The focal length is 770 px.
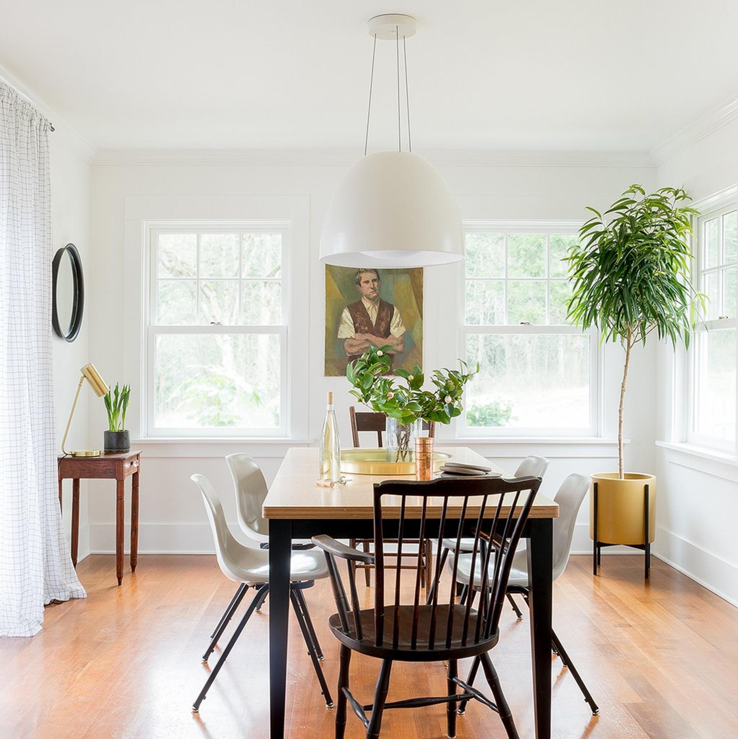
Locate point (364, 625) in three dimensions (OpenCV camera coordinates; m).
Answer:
(-0.01, 0.77, 2.35)

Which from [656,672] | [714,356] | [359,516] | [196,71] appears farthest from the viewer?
[714,356]

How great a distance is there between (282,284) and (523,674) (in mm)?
3084

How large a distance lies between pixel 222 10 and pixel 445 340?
8.99 feet

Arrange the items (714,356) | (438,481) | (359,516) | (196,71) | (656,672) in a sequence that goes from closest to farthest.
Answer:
(438,481) → (359,516) → (656,672) → (196,71) → (714,356)

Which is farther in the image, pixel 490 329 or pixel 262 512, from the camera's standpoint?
pixel 490 329

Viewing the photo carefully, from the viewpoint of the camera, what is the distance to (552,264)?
5.36 metres

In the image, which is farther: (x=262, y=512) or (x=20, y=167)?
(x=20, y=167)

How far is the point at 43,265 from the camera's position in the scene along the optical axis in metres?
4.05

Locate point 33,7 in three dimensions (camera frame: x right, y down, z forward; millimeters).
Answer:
(-1332, -1435, 3074)

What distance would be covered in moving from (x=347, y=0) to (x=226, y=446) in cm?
307

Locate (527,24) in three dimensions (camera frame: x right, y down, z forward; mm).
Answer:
(662, -1441, 3238)

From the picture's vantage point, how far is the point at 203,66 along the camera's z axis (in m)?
3.70

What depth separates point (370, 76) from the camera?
3.82 meters

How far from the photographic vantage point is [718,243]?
461 centimetres

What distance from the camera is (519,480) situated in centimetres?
212

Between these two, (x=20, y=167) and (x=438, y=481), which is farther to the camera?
(x=20, y=167)

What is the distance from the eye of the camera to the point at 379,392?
3.18 meters

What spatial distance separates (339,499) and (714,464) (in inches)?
109

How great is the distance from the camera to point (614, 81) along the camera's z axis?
12.8 ft

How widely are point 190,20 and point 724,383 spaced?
11.3ft

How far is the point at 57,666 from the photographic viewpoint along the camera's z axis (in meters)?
3.23

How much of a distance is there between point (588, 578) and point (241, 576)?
260 cm
